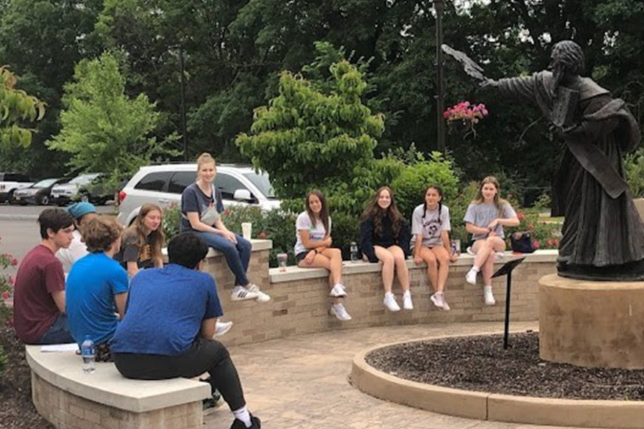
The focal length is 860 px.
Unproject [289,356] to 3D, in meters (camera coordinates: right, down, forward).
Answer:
(-0.35, 1.51, 9.19)

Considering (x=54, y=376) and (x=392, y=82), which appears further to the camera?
(x=392, y=82)

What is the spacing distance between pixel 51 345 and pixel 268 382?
2138 mm

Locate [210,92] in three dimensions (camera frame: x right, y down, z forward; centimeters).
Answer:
(-616, -675, 4799)

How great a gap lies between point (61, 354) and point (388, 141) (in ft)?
92.7

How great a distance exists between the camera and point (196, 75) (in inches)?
1892

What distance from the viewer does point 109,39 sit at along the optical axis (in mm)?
51268

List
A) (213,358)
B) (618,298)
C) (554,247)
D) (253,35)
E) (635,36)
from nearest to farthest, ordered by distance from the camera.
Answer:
1. (213,358)
2. (618,298)
3. (554,247)
4. (635,36)
5. (253,35)

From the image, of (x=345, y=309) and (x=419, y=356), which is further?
(x=345, y=309)

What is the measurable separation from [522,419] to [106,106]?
1153 inches

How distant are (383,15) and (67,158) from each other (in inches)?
1174

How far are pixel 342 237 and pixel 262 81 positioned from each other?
94.1 feet

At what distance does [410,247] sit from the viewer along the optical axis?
36.1 feet

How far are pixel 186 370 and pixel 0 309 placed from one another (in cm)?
373

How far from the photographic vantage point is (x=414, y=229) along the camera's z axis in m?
10.8

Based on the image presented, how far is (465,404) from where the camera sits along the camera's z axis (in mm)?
6405

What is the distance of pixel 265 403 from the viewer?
7129 mm

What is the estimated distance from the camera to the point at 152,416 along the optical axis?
5070mm

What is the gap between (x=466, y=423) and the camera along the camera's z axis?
6.27 meters

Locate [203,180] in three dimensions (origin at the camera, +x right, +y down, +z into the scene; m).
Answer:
(-1.28, -0.36, 9.32)

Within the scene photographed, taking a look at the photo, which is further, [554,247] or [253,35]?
[253,35]

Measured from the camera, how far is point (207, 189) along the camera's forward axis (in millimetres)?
9405

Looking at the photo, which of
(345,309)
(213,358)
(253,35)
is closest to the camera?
(213,358)
